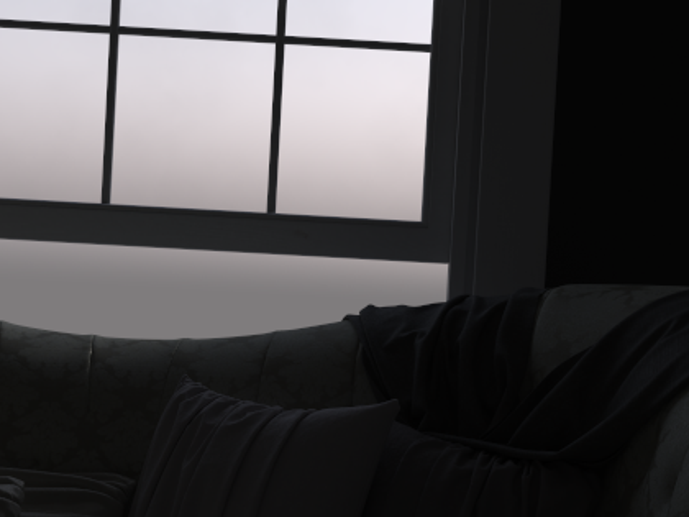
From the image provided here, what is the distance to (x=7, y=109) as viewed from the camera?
3.81 metres

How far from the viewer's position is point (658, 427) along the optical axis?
2559mm

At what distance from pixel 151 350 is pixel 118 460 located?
0.28 meters

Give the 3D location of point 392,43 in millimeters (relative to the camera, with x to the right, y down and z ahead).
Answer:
(126, -554, 3794)

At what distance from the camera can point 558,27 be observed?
368 centimetres

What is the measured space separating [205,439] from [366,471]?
1.08 feet

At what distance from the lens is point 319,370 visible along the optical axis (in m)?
3.14

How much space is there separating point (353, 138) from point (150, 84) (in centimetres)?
54

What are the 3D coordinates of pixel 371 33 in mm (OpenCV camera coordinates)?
(71, -580, 3801)

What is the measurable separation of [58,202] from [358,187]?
77 centimetres

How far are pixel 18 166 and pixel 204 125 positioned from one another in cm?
49

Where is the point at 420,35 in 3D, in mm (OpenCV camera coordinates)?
(199, -576, 3799)

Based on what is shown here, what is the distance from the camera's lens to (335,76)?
3799mm

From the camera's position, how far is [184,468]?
9.27ft

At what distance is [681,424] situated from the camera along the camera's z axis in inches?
96.0

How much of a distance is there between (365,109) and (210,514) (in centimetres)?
140

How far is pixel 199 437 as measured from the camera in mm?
2866

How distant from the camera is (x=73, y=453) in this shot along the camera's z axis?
309 cm
